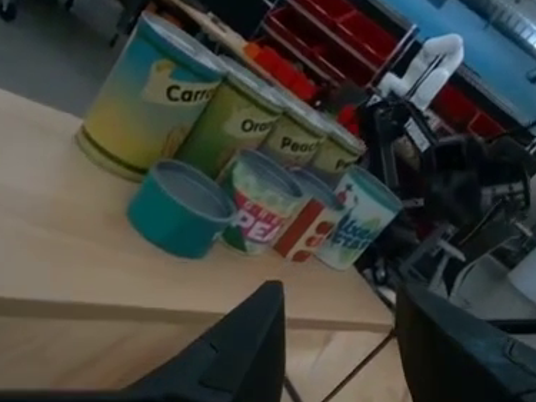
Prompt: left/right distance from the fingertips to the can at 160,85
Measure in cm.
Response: 10.4 centimetres to the left

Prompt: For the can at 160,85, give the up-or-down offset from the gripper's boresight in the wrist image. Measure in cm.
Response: 4.0 centimetres up

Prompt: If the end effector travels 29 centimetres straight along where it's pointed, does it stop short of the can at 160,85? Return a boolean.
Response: false

